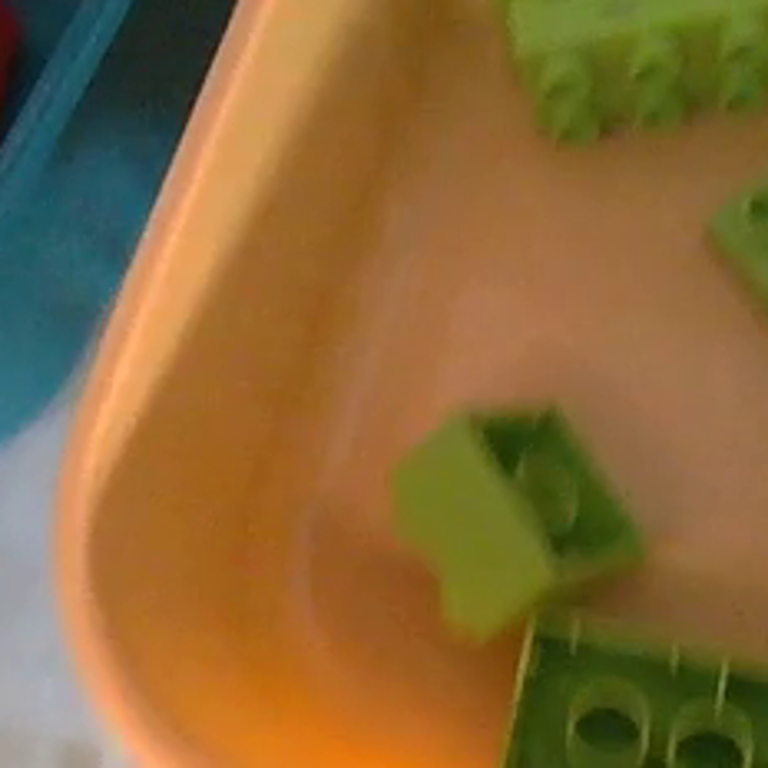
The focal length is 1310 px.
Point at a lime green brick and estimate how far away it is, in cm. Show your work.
Pixel: (501, 501)
Edge pixels: (454, 422), (555, 597)
Size in the image = sqrt((555 - 454)^2 + (597 - 422)^2) = 202 px
Physical size ≈ 3.2 cm
Depth = focal length * physical size / size in the image = 1310 * 3.2 / 202 = 20.8 cm
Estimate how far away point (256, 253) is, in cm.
21.6
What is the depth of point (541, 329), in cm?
24.7
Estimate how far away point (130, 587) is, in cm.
19.2
